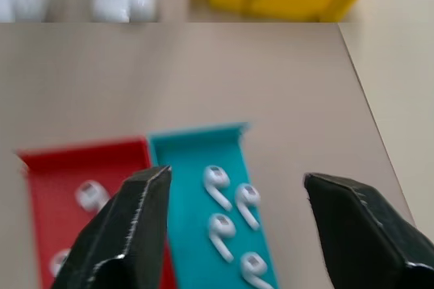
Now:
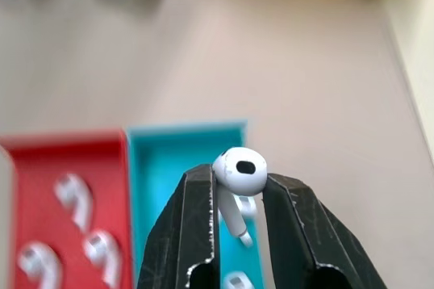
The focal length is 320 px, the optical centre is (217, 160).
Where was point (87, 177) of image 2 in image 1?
[113, 180]
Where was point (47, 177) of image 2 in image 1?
[75, 183]
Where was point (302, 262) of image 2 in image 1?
on the gripper
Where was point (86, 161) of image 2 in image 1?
[110, 166]
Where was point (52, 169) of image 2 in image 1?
[78, 175]
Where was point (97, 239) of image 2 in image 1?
hidden
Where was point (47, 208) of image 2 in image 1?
[80, 211]
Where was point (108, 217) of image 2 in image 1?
hidden
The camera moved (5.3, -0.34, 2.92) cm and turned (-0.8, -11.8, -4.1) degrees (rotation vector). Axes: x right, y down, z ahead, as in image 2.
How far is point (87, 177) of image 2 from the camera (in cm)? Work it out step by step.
In image 1: (113, 180)
Lens distortion: small
Corrected for the turn = (113, 180) rotated by (0.8, 11.8, 4.1) degrees = (181, 170)
Parallax in x = 181 - 87 = 94 px
Pixels from centre = 181 - 217 = -36 px
Depth = (focal length * move right - pixels from centre * move ahead) / parallax = (320 * 5.3 - (-36) * 2.92) / 94 = (1696 - (-105.12)) / 94 = 1801.12 / 94 = 19.2 cm
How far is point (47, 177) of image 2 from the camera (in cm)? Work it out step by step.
In image 1: (75, 183)
Lens distortion: small
Corrected for the turn = (75, 183) rotated by (0.8, 11.8, 4.1) degrees = (147, 170)
Parallax in x = 147 - 47 = 100 px
Pixels from centre = 147 - 217 = -70 px
Depth = (focal length * move right - pixels from centre * move ahead) / parallax = (320 * 5.3 - (-70) * 2.92) / 100 = (1696 - (-204.4)) / 100 = 1900.4 / 100 = 19.0 cm
